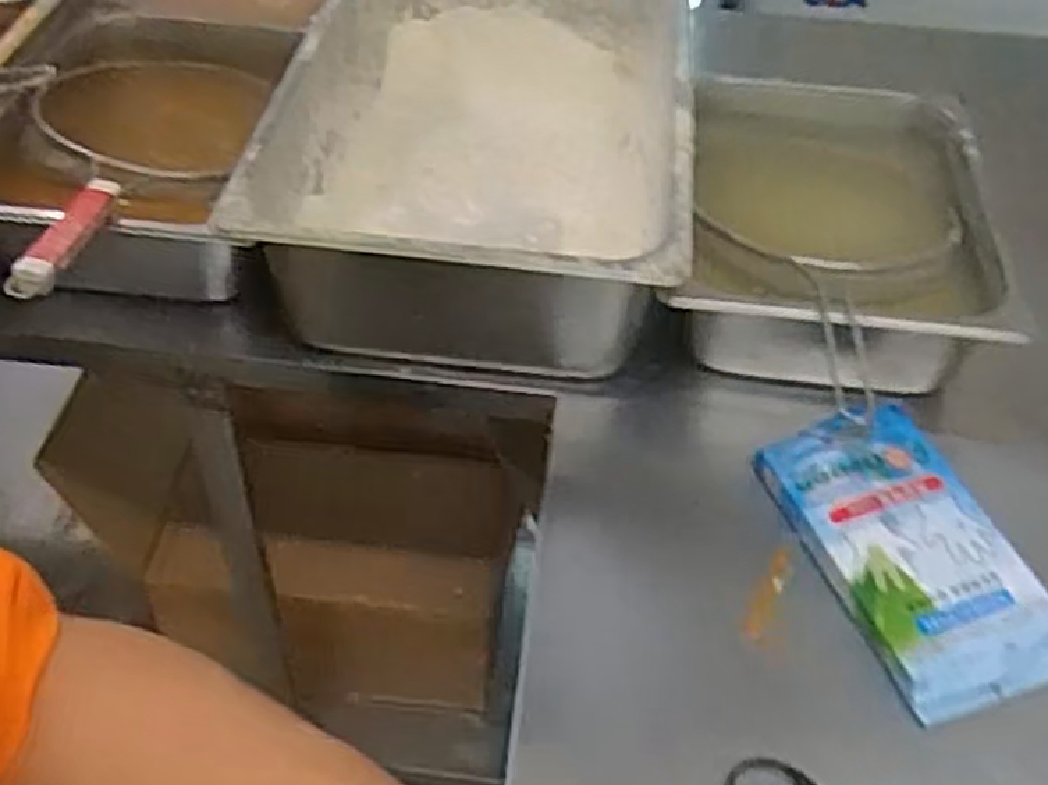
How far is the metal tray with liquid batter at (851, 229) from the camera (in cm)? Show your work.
Edges: (662, 297), (1019, 297)
Actual size ≈ 30.3 cm
Size in the image = 1019 − 662 = 357 px
Focal length ≈ 1070 px
Distance = focal length × actual size ÷ size in the image = 1070 × 30.3 ÷ 357 = 90.8 cm
